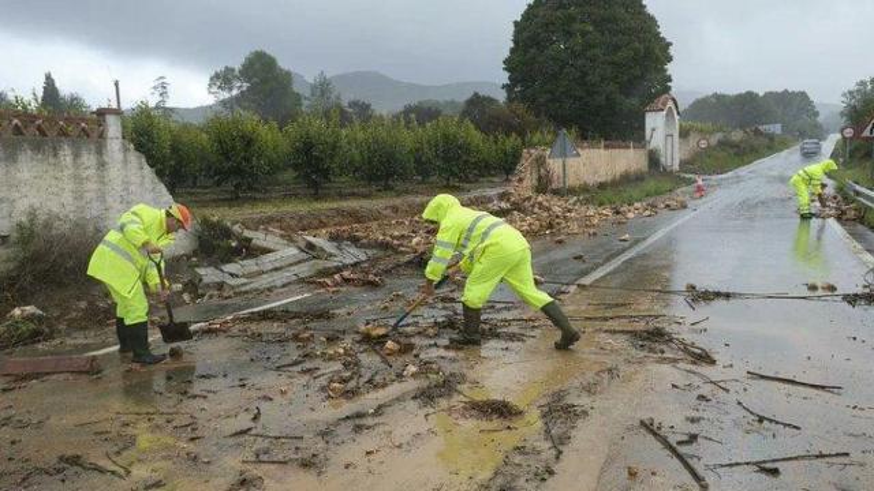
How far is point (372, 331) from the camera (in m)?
6.836
